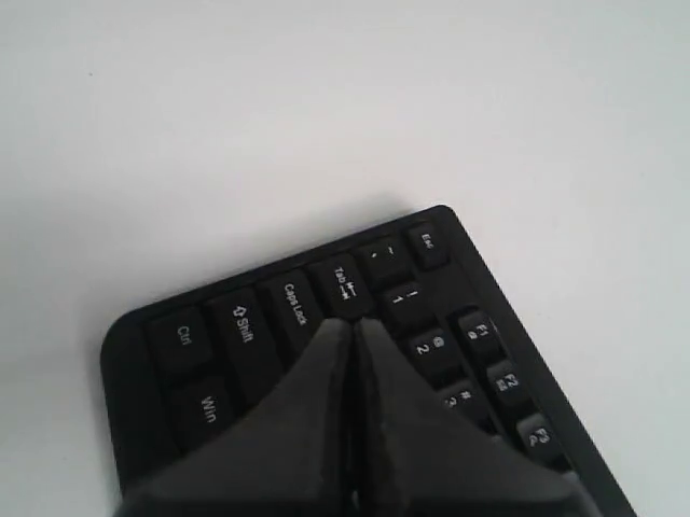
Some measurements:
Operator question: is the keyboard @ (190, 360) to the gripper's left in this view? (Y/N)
Y.
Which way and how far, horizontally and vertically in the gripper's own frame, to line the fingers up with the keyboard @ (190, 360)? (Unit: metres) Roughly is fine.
0.05 to the left, 0.02 down
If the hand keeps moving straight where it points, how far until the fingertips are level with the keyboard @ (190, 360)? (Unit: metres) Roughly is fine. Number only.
0.05
